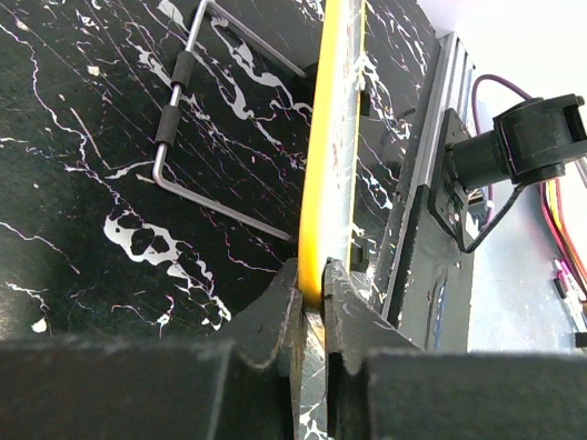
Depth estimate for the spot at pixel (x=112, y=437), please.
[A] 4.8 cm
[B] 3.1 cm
[B] 3.1 cm
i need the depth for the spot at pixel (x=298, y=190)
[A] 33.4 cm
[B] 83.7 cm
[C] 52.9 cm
[A] 33.4 cm
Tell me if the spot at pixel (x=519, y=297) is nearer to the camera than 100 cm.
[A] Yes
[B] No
[A] Yes
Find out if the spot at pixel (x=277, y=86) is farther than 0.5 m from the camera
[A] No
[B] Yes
[A] No
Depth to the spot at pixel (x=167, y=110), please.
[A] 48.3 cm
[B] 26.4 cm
[B] 26.4 cm
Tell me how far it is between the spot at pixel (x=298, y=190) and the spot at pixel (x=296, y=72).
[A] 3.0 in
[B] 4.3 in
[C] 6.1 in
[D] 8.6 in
[B] 4.3 in
